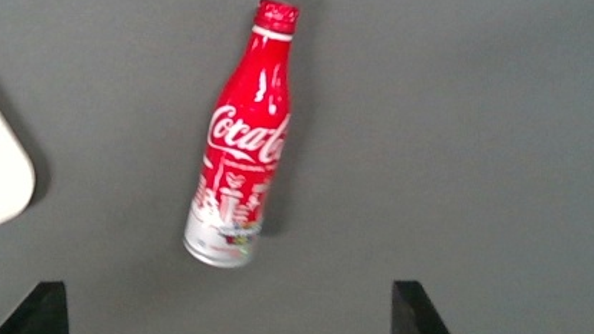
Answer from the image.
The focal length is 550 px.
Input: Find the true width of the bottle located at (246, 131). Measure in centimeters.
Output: 5.0
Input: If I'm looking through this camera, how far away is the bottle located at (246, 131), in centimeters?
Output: 35.1
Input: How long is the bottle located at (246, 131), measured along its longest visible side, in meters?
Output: 0.186
